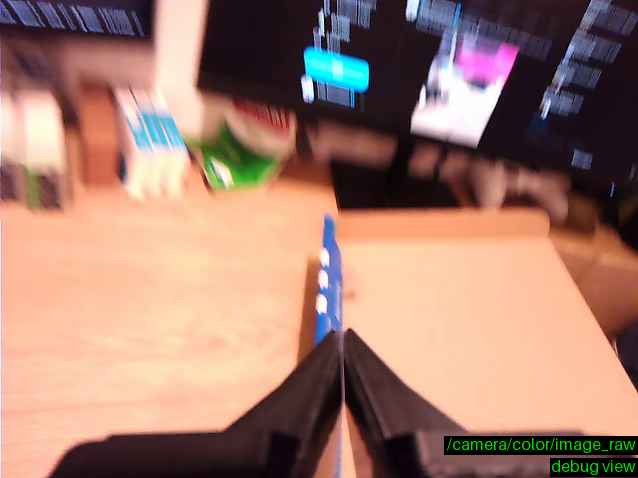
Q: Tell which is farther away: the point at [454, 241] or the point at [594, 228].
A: In this photo, of the point at [454, 241] and the point at [594, 228], the more distant one is the point at [594, 228].
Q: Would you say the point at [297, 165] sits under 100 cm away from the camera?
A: Yes.
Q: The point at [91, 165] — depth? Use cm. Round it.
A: In this image, the depth of the point at [91, 165] is roughly 43 cm.
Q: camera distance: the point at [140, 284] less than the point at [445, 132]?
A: Yes.
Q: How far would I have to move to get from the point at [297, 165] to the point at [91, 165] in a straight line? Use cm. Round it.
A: Straight-line distance, the point at [297, 165] to the point at [91, 165]: 26 cm.
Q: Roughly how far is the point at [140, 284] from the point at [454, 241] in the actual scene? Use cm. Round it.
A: The real-world distance between the point at [140, 284] and the point at [454, 241] is approximately 29 cm.
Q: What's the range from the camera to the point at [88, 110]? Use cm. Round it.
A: In this image, the depth of the point at [88, 110] is roughly 45 cm.
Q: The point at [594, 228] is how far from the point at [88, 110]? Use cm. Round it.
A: The actual distance between the point at [88, 110] and the point at [594, 228] is close to 71 cm.
